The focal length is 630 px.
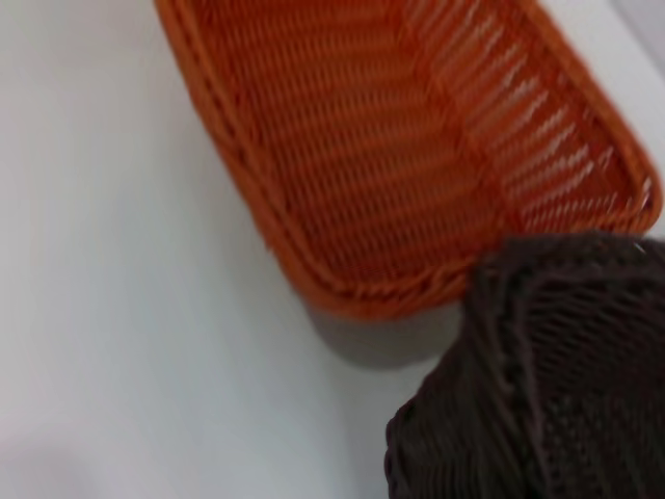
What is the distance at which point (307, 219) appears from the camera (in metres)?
0.37

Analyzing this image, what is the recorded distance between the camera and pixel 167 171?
1.195 feet

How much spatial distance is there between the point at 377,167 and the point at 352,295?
143mm

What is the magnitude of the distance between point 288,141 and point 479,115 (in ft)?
0.44

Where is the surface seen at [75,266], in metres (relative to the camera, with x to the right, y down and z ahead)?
(-0.136, 0.008, 0.328)

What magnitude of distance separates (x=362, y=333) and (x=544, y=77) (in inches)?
8.29

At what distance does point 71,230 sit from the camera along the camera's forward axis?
33.6 centimetres

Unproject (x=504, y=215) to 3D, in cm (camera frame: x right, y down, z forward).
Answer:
(10.5, -2.2, 40.2)

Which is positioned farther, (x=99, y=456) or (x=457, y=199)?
(x=457, y=199)

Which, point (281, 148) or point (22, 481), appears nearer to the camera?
point (22, 481)

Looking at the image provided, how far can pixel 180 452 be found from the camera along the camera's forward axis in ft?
0.98

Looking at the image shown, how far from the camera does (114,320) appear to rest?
320mm

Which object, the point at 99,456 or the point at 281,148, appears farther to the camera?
the point at 281,148

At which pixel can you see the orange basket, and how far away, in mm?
(416, 156), 408 mm

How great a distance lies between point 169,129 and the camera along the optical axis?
0.38 metres

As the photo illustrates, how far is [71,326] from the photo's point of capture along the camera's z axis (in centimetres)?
31.4

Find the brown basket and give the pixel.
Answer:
(551, 385)

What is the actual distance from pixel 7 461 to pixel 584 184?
34.6 cm

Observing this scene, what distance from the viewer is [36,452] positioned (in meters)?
0.29
